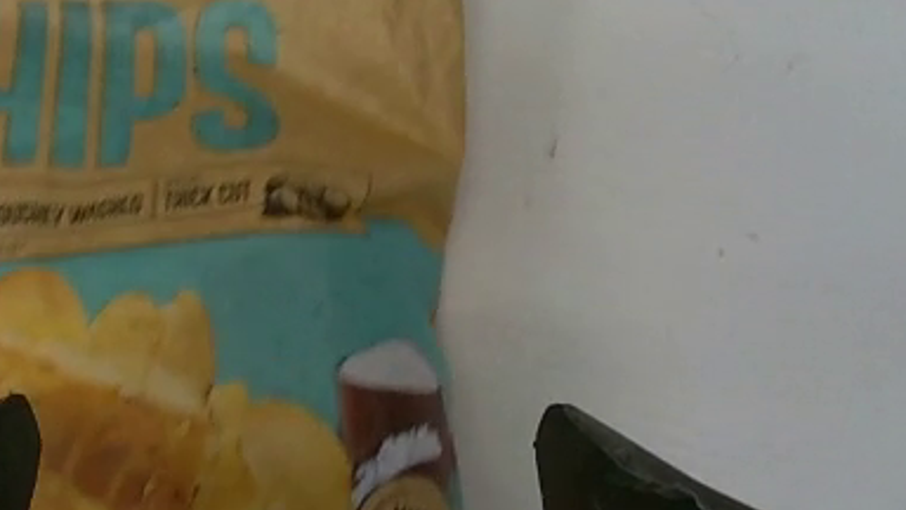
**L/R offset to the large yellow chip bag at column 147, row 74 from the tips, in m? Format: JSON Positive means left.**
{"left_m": 0.040}

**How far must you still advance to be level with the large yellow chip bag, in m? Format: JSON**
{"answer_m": 0.116}

